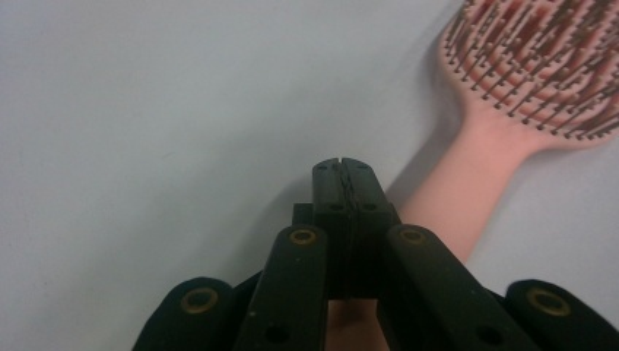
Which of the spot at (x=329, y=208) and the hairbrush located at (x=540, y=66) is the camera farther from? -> hairbrush located at (x=540, y=66)
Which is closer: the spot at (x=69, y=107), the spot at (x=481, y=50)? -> spot at (x=481, y=50)
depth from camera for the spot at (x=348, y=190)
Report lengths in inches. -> 3.5
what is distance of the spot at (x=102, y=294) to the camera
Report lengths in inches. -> 4.6
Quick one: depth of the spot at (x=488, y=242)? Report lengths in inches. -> 4.2
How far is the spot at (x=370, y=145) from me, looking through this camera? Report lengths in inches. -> 4.9
